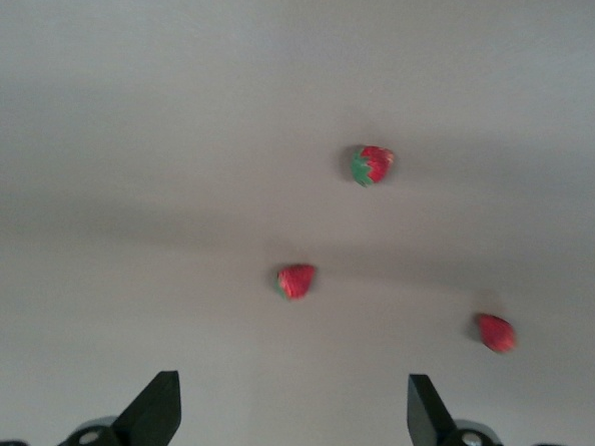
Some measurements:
Q: How far are the tips of the gripper jaws from the strawberry at [373, 162] (cm)?
A: 19.0
